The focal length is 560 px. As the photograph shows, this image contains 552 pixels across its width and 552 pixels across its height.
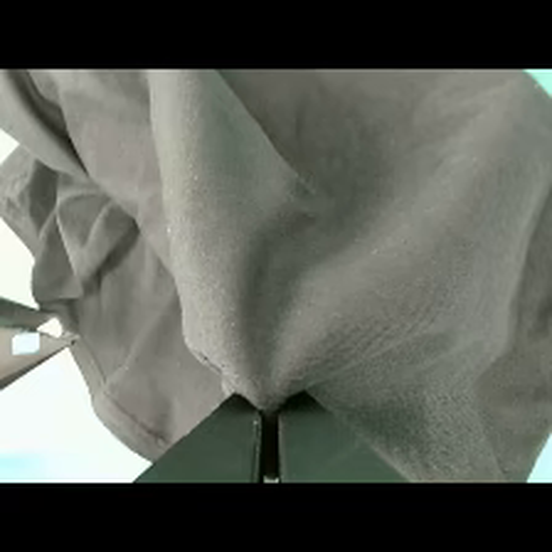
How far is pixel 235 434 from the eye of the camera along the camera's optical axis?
0.402 feet

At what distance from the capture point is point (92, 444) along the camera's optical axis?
0.48 metres

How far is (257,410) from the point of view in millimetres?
138

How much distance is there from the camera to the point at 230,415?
13.3cm

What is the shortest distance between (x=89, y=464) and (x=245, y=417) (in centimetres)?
39.6

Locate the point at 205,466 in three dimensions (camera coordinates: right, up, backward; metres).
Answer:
(-0.006, -0.031, -0.108)

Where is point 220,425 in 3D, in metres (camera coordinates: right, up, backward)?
(-0.004, -0.027, -0.128)

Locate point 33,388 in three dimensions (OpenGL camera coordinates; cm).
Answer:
(-18.8, -7.4, -51.4)

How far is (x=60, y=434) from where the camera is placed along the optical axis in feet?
1.65

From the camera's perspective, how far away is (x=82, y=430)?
0.49 metres

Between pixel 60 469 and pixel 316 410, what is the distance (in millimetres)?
433

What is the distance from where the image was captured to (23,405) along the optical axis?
1.724ft

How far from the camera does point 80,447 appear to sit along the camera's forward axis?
1.617 ft

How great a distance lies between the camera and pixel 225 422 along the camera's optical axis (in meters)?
0.13
